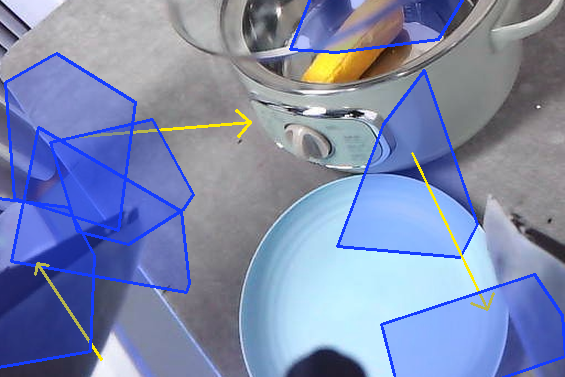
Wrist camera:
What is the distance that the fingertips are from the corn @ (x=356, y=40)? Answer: 0.313 m.
